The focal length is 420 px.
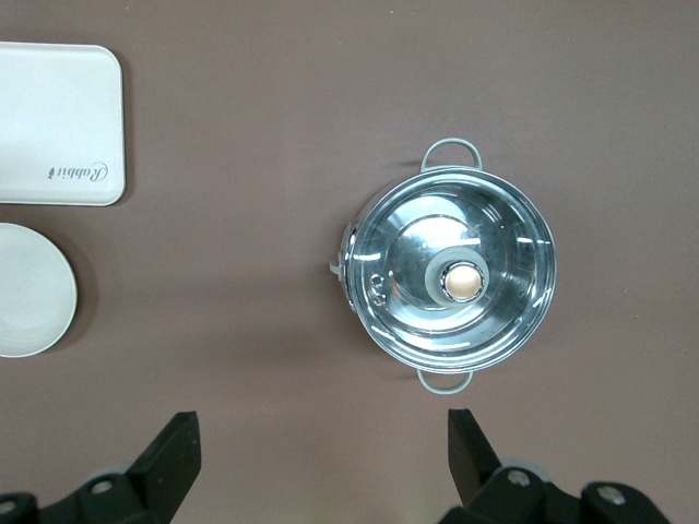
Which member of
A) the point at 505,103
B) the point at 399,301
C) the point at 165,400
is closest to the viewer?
the point at 399,301

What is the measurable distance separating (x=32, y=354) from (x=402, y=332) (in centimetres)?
54.9

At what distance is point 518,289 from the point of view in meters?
0.53

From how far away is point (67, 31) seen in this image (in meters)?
0.59

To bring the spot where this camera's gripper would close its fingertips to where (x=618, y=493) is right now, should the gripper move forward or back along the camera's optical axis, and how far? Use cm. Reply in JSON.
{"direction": "back", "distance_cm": 7.0}

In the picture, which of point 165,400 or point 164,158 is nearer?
point 164,158

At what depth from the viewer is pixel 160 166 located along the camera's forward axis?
0.61m

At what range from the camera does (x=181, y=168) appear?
60.8 cm

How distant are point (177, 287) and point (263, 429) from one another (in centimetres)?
25.6

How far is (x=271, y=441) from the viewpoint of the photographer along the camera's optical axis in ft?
2.16

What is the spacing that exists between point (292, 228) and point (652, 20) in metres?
0.58

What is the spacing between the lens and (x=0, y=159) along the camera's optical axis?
1.979 ft

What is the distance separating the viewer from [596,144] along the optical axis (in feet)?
1.96

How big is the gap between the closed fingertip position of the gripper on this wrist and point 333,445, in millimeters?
542

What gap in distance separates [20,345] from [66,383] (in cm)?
8.7

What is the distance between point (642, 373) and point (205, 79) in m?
0.78

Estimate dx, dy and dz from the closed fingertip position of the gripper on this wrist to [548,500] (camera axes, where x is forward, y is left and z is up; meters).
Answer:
(-0.065, -0.057, 0.004)

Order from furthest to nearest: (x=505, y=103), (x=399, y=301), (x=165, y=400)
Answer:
(x=165, y=400), (x=505, y=103), (x=399, y=301)

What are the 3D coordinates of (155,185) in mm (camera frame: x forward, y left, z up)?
(611, 286, 115)

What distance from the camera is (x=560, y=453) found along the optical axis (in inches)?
25.76

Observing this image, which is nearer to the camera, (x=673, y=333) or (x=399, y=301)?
(x=399, y=301)

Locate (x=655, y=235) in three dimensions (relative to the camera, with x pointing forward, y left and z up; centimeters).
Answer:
(61.1, -44.3, 4.2)

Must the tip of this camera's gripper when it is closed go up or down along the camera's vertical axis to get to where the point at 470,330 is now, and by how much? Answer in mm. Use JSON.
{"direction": "down", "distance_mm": 28}

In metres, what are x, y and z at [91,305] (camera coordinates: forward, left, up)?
(0.634, 0.395, -0.063)

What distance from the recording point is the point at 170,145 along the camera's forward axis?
604mm

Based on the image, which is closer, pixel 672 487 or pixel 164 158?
pixel 164 158

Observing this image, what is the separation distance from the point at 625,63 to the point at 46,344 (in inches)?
36.46
